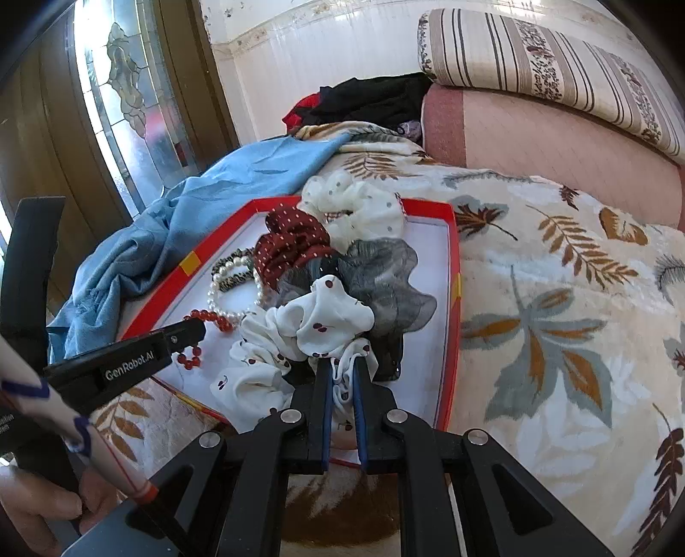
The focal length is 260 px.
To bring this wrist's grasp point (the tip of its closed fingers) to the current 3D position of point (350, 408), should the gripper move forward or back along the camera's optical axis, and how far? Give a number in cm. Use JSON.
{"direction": "back", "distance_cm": 2.6}

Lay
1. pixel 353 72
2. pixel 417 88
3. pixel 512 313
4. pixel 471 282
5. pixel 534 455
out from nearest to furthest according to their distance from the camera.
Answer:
pixel 534 455 < pixel 512 313 < pixel 471 282 < pixel 417 88 < pixel 353 72

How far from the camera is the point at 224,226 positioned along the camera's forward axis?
0.299m

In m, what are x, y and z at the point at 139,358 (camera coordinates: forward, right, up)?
(0.094, -0.092, -0.029)

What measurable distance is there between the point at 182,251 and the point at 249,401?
27.4 cm

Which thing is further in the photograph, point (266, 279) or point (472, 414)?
point (266, 279)

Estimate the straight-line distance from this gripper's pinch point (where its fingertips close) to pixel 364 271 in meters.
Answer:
0.051

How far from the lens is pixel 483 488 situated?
44 millimetres

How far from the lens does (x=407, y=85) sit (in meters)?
0.510

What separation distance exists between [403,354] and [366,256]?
71mm

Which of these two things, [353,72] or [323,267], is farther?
[353,72]

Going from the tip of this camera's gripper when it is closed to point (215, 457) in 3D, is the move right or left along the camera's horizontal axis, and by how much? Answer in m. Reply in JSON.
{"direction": "left", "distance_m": 0.034}

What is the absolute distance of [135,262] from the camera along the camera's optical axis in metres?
0.243

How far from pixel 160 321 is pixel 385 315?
0.230 metres

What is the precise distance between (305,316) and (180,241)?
0.888 feet

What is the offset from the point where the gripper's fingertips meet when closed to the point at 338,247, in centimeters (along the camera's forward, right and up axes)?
(8.5, -0.1, 7.7)

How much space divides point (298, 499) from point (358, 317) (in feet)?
0.347

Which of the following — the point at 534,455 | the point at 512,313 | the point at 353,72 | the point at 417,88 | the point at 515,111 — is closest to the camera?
the point at 534,455

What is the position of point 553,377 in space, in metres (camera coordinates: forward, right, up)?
(0.133, 0.152, -0.057)

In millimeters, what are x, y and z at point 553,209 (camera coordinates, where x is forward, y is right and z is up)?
(278, 322, 129)

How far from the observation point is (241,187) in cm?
44.9

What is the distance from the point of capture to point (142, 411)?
0.513ft

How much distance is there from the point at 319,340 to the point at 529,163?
0.563m

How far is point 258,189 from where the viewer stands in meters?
0.432

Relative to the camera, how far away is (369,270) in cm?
13.4

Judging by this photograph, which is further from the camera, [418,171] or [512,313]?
[418,171]

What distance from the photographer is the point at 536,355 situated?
149 millimetres
